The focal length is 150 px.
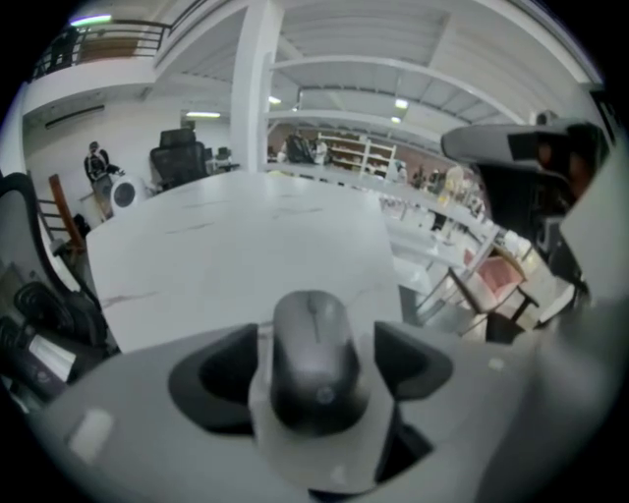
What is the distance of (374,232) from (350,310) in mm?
195

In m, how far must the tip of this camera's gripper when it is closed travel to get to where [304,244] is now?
0.129

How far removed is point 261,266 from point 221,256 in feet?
0.191

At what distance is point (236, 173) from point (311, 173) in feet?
1.887

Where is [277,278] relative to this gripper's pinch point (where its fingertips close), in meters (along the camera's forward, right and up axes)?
(0.051, -0.050, 0.024)

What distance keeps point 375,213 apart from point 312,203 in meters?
0.171

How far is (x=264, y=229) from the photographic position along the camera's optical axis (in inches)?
9.37

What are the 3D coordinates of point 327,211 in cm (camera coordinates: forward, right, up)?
(33.2, 2.7, 9.3)

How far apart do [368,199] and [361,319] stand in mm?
442

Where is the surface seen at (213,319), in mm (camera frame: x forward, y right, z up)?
(110, -90, -60)

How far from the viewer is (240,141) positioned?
96.0cm

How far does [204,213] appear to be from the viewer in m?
0.262

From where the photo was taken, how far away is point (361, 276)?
0.590ft

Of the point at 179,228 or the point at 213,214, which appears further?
the point at 213,214

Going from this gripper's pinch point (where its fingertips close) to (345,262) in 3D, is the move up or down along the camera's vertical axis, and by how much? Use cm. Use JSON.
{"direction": "up", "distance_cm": 3.9}

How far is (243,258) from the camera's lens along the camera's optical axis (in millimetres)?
176

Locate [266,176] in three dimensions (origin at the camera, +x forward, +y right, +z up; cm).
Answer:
(58.4, -21.2, 32.9)

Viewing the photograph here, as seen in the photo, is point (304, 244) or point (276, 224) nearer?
point (304, 244)

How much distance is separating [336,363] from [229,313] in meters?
0.101

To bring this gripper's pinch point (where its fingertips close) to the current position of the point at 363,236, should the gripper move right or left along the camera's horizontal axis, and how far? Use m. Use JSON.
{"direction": "right", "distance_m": 0.078}

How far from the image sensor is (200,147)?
1.001 meters

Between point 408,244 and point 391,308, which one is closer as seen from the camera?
point 391,308

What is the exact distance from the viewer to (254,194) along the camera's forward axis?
0.378 meters

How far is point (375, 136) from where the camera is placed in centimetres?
108.9

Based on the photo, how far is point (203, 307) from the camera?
11.6 cm

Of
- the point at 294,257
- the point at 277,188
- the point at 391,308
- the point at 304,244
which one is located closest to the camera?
the point at 391,308

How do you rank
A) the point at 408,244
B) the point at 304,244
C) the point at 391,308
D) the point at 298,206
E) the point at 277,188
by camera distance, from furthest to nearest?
the point at 408,244 > the point at 277,188 > the point at 298,206 > the point at 304,244 > the point at 391,308
